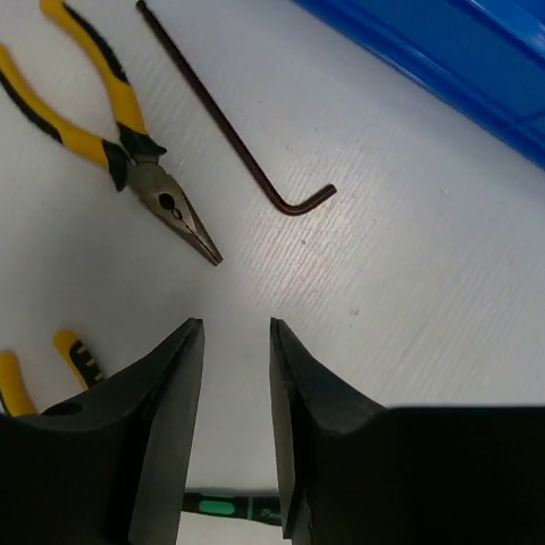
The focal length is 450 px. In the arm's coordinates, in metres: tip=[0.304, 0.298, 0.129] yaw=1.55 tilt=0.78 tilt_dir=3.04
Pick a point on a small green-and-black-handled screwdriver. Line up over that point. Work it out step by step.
Small green-and-black-handled screwdriver: pixel (220, 502)
Where the gripper would land: (226, 286)
Offset right in the picture ≈ -0.002 m
Offset up in the picture ≈ -0.134 m
Picture right, in the arm's axes = (cos(yaw), sin(yaw)) = (cos(1.55), sin(1.55)) = (0.021, 1.000)
Picture up, in the arm's axes = (-sin(yaw), cos(yaw)) = (-1.000, 0.021)
Move = offset right × picture right + offset up × picture up = -0.002 × (0.021, 1.000) + (-0.134) × (-1.000, 0.021) = (0.134, -0.005) m
Goal = tip + move = (0.304, 0.298) + (0.134, -0.005) = (0.438, 0.293) m
Length of the move = √(0.134² + (-0.005)²) = 0.134 m
Lined up before the move (within 0.02 m)? 0.134 ≥ 0.02, so no
